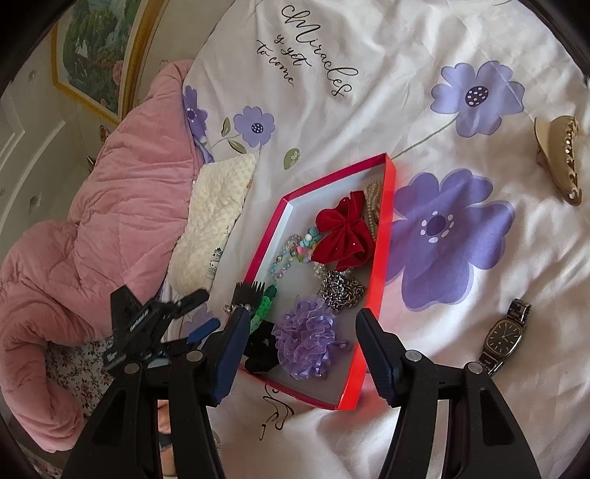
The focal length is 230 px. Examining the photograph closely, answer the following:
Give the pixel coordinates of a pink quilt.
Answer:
(92, 221)

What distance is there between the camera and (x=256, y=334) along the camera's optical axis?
26.8 cm

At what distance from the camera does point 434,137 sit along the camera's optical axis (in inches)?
9.45

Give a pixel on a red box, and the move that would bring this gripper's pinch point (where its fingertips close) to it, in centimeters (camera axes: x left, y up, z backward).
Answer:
(383, 235), offset (-7.9, 5.3, -7.8)

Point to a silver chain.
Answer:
(341, 289)

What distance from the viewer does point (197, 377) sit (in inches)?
2.64

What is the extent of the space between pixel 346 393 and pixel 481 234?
17.1 centimetres

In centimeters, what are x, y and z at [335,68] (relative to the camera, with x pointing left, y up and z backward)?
(-7.2, 36.9, -33.9)

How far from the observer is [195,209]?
68.0 cm

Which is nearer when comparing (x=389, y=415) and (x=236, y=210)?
(x=389, y=415)

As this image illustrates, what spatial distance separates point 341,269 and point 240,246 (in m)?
0.314

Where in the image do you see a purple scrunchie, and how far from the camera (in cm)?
(306, 342), 18.8 cm

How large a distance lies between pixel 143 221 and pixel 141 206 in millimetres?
51

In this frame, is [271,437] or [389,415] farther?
[271,437]

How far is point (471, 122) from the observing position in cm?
19.7

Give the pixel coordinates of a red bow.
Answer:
(343, 228)

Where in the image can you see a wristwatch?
(503, 337)

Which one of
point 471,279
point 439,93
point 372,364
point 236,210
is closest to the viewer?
point 372,364

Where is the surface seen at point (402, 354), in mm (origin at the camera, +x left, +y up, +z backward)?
(-40, -40, -77)

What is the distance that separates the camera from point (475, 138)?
192 millimetres

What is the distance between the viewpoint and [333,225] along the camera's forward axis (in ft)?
0.868

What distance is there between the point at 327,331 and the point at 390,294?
0.218 feet

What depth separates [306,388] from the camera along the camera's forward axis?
187mm
